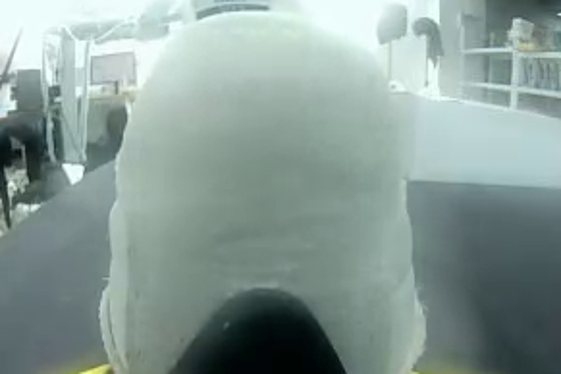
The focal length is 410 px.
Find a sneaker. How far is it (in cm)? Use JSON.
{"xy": [261, 187], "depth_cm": 7.3}
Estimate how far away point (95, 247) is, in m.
0.262
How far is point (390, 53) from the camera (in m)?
4.406
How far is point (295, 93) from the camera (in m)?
0.070
